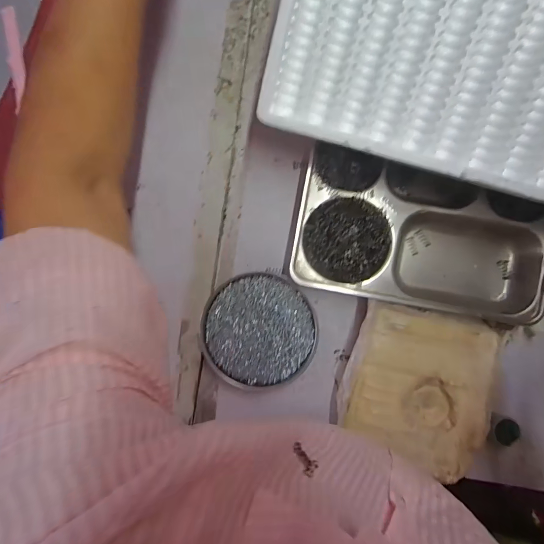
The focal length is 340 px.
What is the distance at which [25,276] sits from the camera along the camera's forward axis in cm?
19.8

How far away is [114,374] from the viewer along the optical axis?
0.20 meters

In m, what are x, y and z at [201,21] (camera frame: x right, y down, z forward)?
(-0.088, -0.311, 0.420)

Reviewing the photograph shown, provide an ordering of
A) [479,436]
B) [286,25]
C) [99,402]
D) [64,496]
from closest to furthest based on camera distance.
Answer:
[64,496] → [99,402] → [286,25] → [479,436]

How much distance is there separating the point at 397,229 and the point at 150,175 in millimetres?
302

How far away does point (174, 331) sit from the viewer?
16.31 inches

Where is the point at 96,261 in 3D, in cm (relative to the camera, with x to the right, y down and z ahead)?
(-11.3, -0.7, 21.8)

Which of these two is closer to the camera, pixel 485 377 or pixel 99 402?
pixel 99 402

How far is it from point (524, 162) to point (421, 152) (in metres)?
0.10

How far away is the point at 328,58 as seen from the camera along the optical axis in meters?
0.33

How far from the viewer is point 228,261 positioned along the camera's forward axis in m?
0.42

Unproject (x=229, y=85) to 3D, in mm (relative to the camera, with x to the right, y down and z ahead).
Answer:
(-52, -230, 416)

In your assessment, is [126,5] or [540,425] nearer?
[126,5]

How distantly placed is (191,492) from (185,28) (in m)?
0.49

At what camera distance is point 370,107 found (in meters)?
0.34

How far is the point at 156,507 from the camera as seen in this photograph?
16.3 cm

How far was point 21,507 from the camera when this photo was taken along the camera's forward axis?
14.3cm

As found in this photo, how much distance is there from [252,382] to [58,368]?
25.4 cm

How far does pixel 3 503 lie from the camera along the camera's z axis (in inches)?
5.66

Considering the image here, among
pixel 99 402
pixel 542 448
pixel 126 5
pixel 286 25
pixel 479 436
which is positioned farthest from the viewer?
pixel 542 448

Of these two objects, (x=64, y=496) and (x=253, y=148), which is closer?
(x=64, y=496)

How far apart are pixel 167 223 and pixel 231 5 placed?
0.28 metres

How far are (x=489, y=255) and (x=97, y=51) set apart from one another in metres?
0.45
